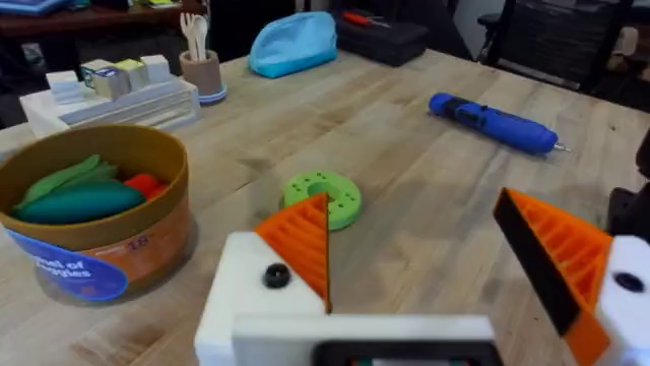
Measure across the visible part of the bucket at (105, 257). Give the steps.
Real size ≈ 15.3 cm
Opposite edges: (90, 127), (98, 299)
Apparent size = √((98 - 90)² + (299 - 127)²) = 172 px
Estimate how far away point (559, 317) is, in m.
0.127
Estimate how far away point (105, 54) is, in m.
2.763
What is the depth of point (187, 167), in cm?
30.6
